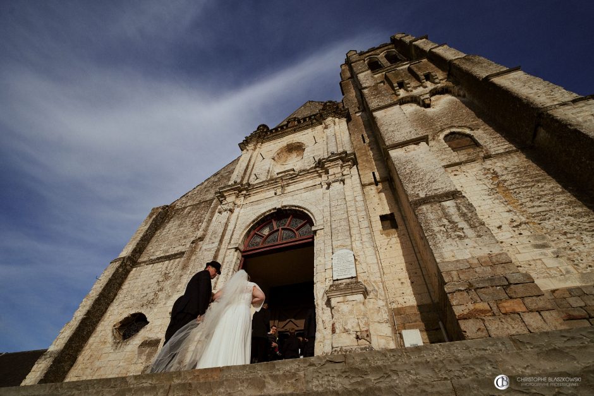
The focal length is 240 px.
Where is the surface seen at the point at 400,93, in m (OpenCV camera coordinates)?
(4.57, -4.61, 10.66)

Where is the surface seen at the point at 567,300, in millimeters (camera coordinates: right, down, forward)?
(4098, 1549, 3646)

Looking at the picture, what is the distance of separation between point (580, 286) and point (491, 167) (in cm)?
310

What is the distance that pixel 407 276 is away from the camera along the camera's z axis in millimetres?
5227

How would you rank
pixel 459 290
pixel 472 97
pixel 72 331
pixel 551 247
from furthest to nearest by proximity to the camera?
pixel 472 97
pixel 72 331
pixel 551 247
pixel 459 290

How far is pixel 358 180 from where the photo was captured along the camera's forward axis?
22.8ft

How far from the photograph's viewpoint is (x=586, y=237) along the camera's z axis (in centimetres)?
416

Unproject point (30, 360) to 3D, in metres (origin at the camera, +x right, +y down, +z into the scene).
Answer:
(-14.30, 8.70, 12.91)

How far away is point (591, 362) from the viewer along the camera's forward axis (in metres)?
1.78

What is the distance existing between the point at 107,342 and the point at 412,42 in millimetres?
18432

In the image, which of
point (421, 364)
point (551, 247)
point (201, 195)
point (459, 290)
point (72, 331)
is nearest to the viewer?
point (421, 364)

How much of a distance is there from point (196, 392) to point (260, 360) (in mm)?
2213

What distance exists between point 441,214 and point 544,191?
2653mm

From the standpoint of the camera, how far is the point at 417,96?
9211 mm

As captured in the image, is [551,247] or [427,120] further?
[427,120]

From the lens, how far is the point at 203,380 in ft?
7.63

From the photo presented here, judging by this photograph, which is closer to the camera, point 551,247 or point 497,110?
point 551,247

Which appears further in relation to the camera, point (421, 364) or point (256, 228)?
point (256, 228)

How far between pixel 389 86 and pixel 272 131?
6213mm

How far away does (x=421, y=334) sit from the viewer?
442 cm

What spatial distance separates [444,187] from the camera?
486cm

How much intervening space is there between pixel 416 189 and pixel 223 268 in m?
5.05

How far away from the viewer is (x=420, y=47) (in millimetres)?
12414
